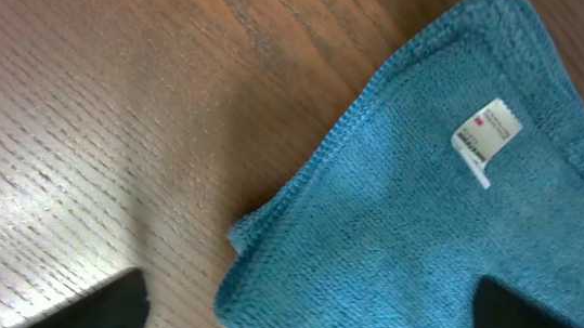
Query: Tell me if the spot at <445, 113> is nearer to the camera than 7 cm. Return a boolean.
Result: False
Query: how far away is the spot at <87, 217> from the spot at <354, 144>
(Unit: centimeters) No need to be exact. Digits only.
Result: 11
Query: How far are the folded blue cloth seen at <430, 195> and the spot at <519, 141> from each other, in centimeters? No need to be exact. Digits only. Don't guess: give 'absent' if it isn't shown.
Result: 5
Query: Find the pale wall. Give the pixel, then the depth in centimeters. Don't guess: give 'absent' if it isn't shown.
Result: absent
